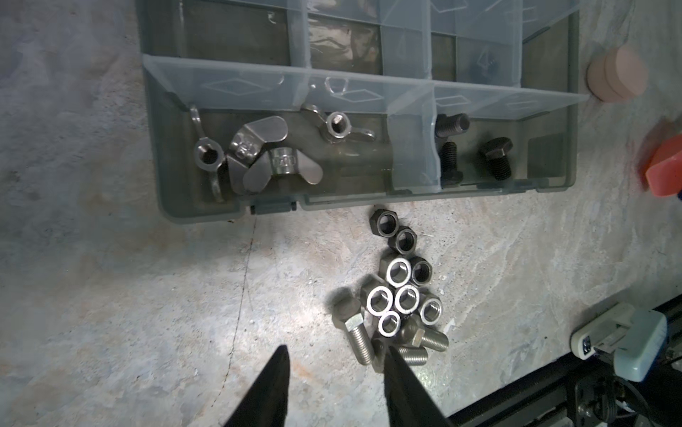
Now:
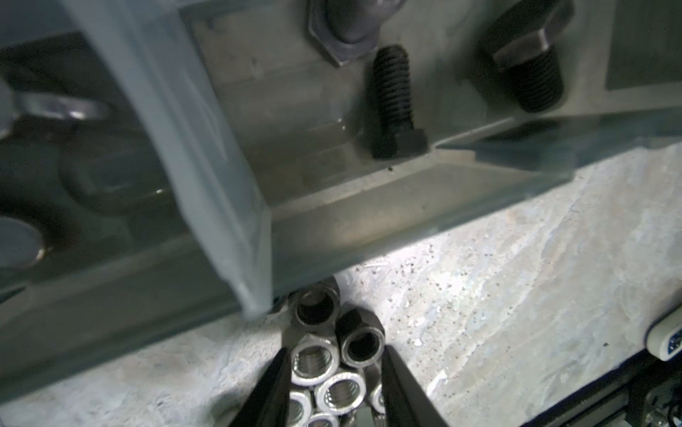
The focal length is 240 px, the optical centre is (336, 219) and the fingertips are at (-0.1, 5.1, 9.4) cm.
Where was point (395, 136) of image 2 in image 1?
[451, 171]
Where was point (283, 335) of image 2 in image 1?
[380, 261]
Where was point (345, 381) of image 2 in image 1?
[411, 291]
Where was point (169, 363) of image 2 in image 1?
[328, 257]
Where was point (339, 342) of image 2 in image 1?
[412, 265]
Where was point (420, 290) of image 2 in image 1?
[446, 258]
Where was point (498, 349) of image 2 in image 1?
[484, 315]
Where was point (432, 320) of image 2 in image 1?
[450, 279]
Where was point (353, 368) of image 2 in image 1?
[416, 285]
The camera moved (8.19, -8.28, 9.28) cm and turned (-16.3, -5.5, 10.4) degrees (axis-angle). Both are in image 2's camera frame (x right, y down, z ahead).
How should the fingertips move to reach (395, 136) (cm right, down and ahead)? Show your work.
In image 1: (451, 171)
Lens distortion: small
Without the rotation = (451, 171) rotated by (16.3, 5.5, -10.4) degrees = (478, 61)
Parallax in x = 478 - 395 = 83 px
Pixels from centre = 478 - 336 = 142 px
Depth = (focal length · move right - pixels from centre · move ahead) / parallax = (240 · 8.19 - 142 · 9.28) / 83 = (1965.6 - 1317.76) / 83 = 647.84 / 83 = 7.8 cm
Right of the camera ≈ 1.9 cm
Down from the camera ≈ -2.5 cm
Offset = (right, down, depth) - fingertips = (1.9, -2.5, 7.8) - (-0.1, 5.1, 9.4) = (2.0, -7.6, -1.6) cm
If I closed now, would that point be between the fingertips? no
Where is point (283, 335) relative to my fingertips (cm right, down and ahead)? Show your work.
In image 1: (380, 261)
Lens distortion: small
Without the rotation = (380, 261) rotated by (16.3, 5.5, -10.4) degrees = (405, 182)
Parallax in y = 182 - 335 = -153 px
Pixels from centre = 182 - 219 = -37 px
Depth = (focal length · move down - pixels from centre · move ahead) / parallax = (240 · (-8.28) - (-37) · 9.28) / (-153) = (-1987.2 - (-343.36)) / (-153) = -1643.84 / (-153) = 10.7 cm
Right of the camera ≈ -2.3 cm
Down from the camera ≈ 4.9 cm
Offset = (right, down, depth) - fingertips = (-2.3, 4.9, 10.7) - (-0.1, 5.1, 9.4) = (-2.2, -0.2, 1.3) cm
If I closed now, would that point be between the fingertips? maybe
